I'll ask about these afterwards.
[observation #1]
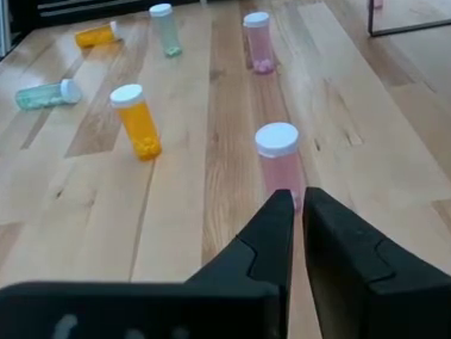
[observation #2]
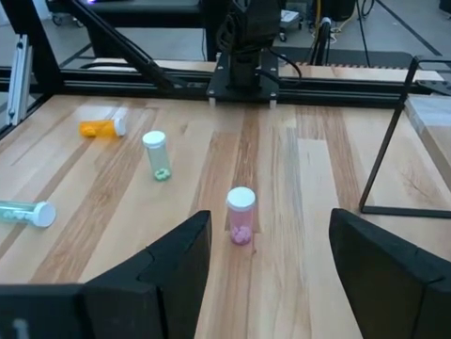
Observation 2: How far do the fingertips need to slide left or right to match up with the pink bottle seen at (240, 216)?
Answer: Looks like 14 mm to the left.
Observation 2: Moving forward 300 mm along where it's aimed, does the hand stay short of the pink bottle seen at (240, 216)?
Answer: No.
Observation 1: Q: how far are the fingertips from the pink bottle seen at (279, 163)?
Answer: 121 mm away.
